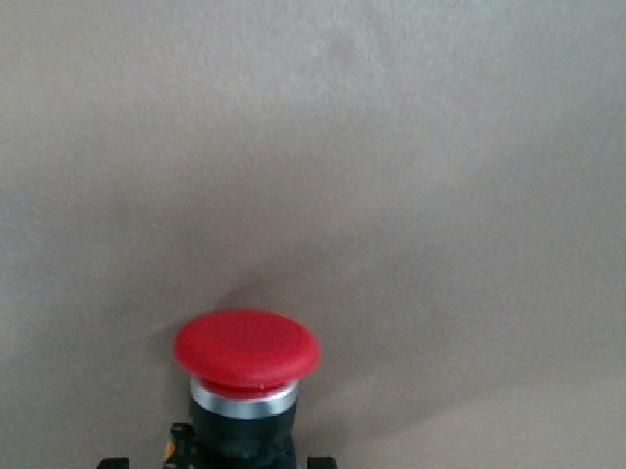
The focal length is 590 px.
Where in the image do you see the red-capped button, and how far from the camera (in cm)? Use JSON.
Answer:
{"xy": [245, 346], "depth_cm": 15.5}

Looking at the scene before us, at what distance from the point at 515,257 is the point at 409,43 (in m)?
0.069

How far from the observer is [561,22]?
0.547 feet

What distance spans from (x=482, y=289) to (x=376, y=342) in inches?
1.39

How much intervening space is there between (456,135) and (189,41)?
0.077m

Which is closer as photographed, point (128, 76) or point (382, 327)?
point (128, 76)

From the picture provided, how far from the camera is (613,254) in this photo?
0.597 ft

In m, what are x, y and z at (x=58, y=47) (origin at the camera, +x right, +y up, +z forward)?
(-0.068, 0.050, 0.153)

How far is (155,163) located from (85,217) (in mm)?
26

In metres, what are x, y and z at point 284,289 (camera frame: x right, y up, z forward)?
(-0.009, -0.016, 0.174)

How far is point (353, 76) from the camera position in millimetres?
163

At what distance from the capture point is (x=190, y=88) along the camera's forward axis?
0.159m

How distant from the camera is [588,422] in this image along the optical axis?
0.633 ft

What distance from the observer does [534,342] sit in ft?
0.607

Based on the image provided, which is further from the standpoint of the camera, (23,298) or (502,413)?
(502,413)

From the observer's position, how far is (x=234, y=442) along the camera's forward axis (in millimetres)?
155

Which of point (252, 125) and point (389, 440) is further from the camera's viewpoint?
point (389, 440)

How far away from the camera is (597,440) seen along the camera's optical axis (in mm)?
195
